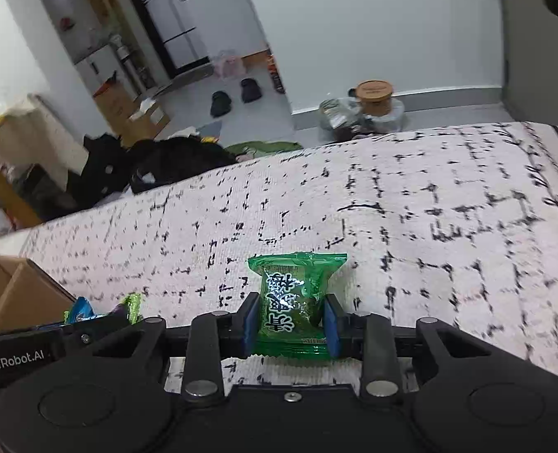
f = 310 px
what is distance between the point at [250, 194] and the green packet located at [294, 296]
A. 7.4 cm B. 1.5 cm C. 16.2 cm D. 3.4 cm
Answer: C. 16.2 cm
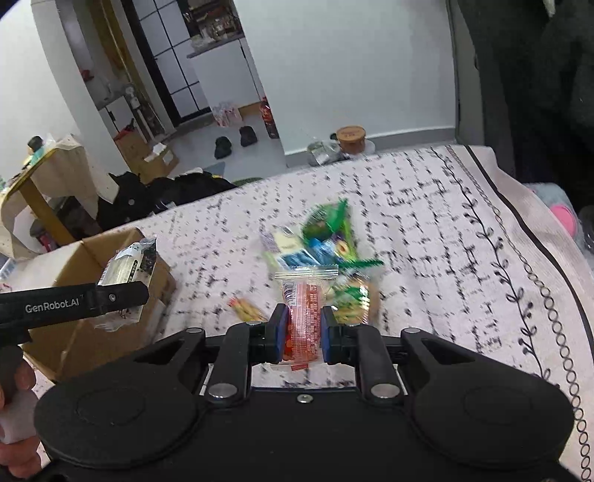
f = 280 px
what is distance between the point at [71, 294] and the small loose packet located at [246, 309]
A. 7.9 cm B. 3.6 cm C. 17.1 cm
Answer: C. 17.1 cm
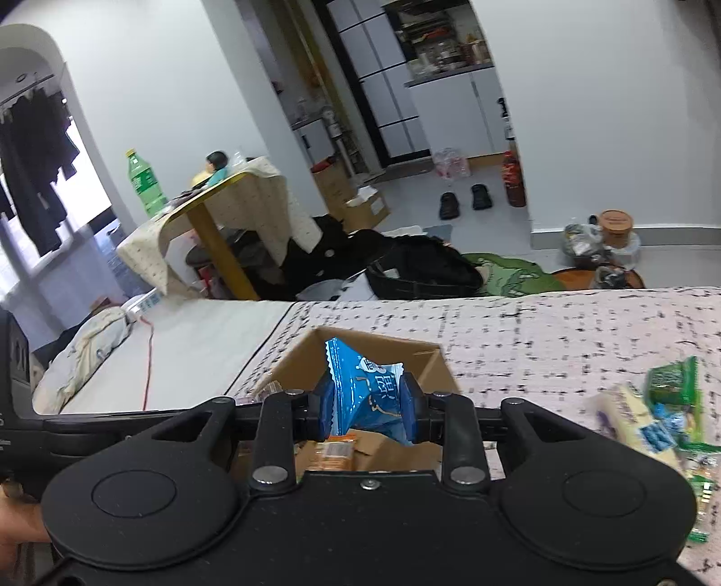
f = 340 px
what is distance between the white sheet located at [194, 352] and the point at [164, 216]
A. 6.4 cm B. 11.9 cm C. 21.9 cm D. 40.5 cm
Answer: D. 40.5 cm
